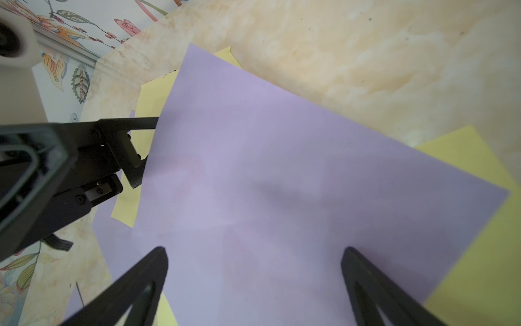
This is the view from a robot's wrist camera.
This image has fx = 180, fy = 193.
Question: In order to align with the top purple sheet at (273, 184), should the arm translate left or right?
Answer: right

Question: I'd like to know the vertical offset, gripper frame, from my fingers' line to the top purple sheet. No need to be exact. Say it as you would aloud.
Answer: up: two centimetres

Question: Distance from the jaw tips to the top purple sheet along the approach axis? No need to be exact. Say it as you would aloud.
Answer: four centimetres

